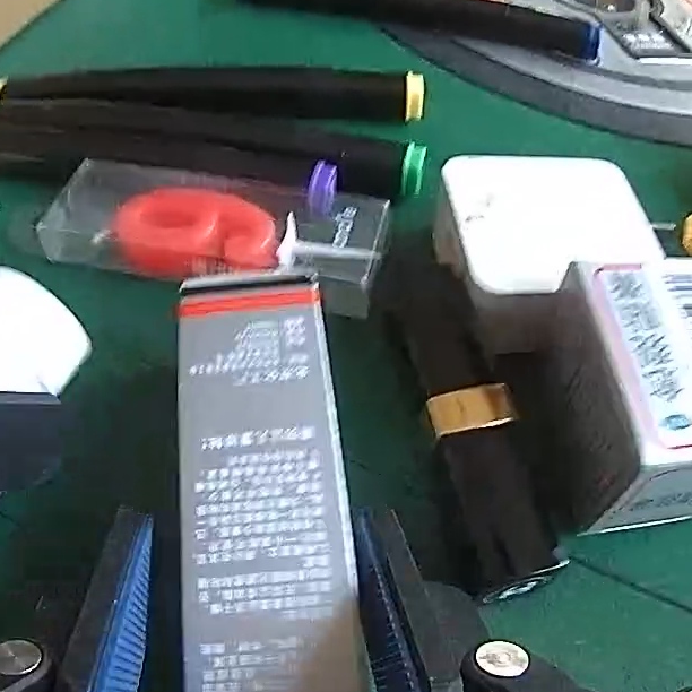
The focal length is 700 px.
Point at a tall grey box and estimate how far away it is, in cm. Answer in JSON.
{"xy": [269, 529], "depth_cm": 10.6}
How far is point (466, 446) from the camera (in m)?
0.128
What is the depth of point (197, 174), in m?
0.183
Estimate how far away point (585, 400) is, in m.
0.123
